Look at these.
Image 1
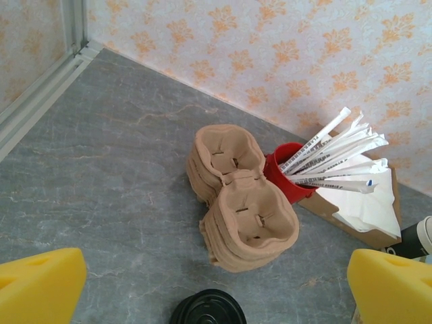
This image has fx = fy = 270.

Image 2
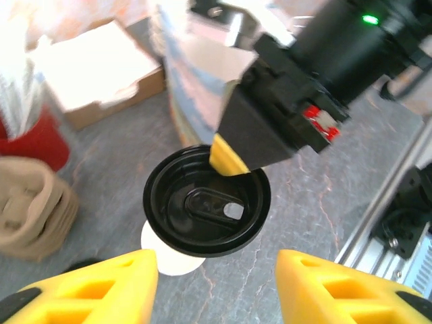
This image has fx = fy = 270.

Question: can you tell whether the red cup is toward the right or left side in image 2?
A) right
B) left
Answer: B

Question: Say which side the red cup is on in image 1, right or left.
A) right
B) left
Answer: A

